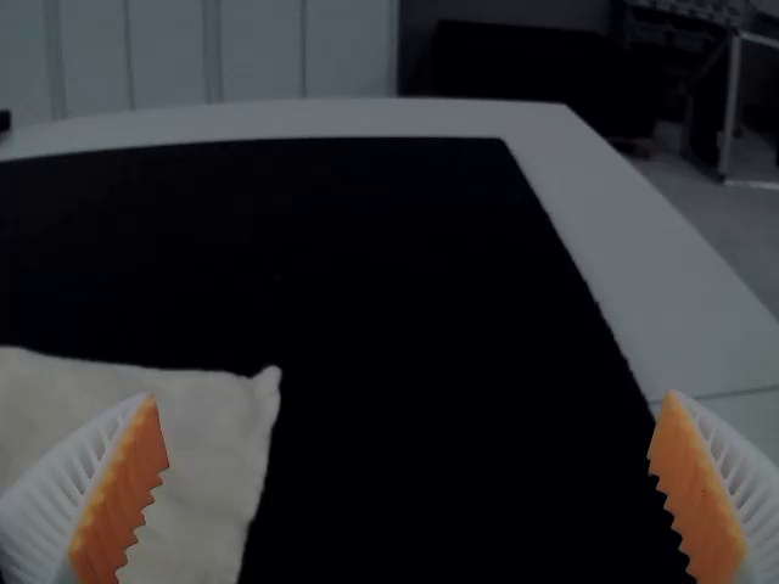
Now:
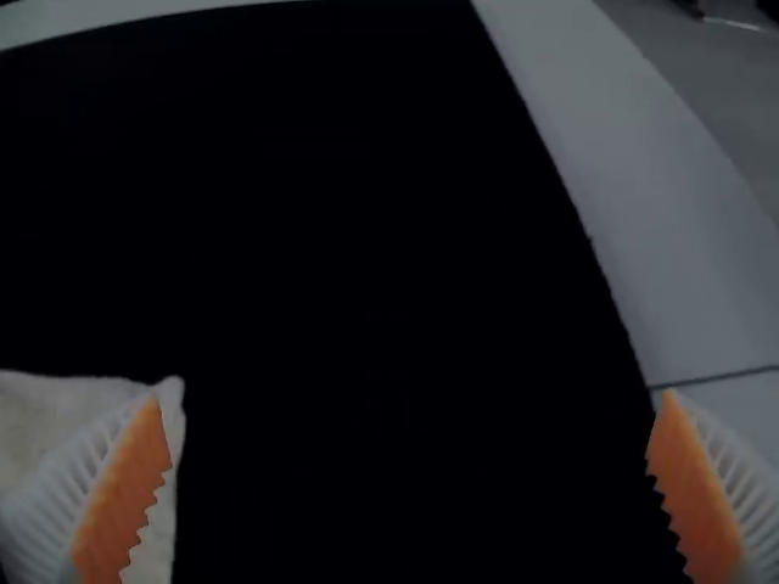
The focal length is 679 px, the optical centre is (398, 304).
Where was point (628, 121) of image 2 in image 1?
[632, 230]
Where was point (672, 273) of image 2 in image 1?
[665, 327]
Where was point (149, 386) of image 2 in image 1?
[249, 377]
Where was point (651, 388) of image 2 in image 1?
[650, 402]
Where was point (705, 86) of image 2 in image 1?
[725, 247]
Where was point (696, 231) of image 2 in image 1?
[686, 301]
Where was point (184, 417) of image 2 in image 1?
[279, 398]
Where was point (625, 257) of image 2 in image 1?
[626, 318]
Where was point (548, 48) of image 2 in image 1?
[567, 181]
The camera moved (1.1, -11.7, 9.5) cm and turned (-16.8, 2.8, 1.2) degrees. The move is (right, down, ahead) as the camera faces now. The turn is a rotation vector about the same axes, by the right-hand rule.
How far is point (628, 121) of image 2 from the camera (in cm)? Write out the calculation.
In image 1: (632, 230)
Lens distortion: too large to triangulate
Depth by eye ≈ 54.1 cm
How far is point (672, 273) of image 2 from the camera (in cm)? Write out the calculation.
In image 1: (665, 327)
Lens distortion: too large to triangulate
Depth by eye ≈ 41.7 cm
